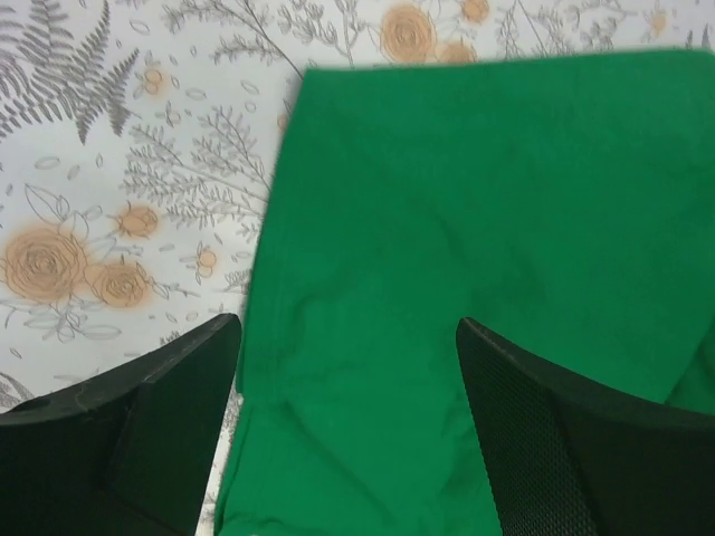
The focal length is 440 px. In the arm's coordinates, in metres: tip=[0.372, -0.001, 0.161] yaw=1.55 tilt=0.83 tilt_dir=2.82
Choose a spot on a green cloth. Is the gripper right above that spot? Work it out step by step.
Green cloth: pixel (532, 198)
Going straight down, the gripper lands at: (279, 279)
Error right in the picture ~ 0.189 m
Error up in the picture ~ 0.057 m
Picture right, in the arm's axes = (cos(yaw), sin(yaw)) = (cos(1.55), sin(1.55)) = (0.021, 1.000)
Picture up, in the arm's axes = (-sin(yaw), cos(yaw)) = (-1.000, 0.021)
Move = error right * picture right + error up * picture up = 0.189 * (0.021, 1.000) + 0.057 * (-1.000, 0.021) = (-0.053, 0.190) m
New position = tip + move = (0.372, -0.001) + (-0.053, 0.190) = (0.319, 0.189) m
Length of the move = sqrt((-0.053)**2 + 0.190**2) = 0.197 m
Lined up (within 0.02 m)? 0.197 >= 0.02, so no
